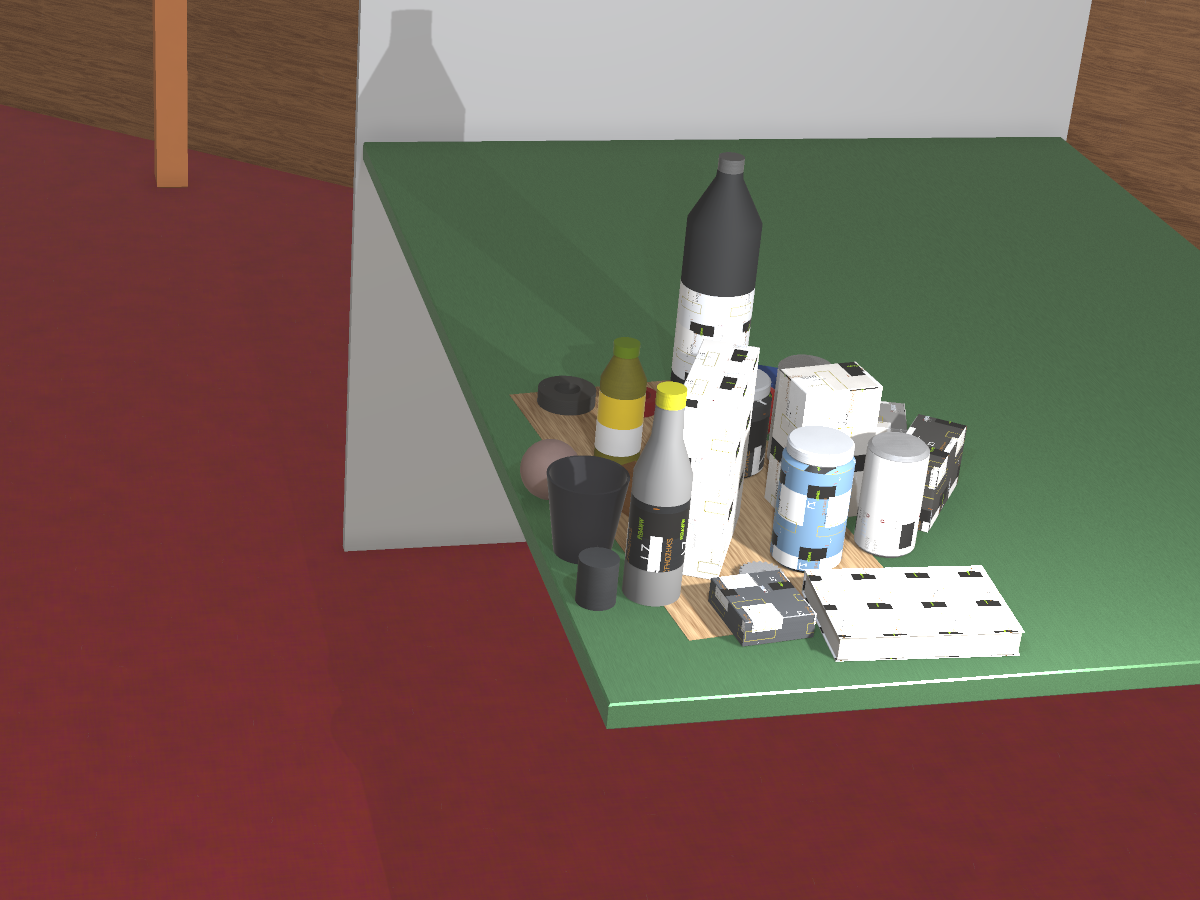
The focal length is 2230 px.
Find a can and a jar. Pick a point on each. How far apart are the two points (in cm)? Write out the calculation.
Can: at (891, 494), depth ≈ 234.3 cm
Jar: at (813, 498), depth ≈ 229.1 cm
Offset in the image plane ≈ 8.7 cm
Depth offset = 234.3 - 229.1 = 5.2 cm
Distance = √(offset in the image plane² + depth offset²) = √(8.7² + 5.2²) = 10.1 cm
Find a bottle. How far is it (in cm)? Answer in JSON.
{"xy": [621, 404], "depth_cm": 248.0}
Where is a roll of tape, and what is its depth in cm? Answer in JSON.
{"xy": [566, 395], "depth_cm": 263.1}
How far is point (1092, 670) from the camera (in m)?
2.22
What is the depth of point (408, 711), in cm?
333.2
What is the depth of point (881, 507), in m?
2.35
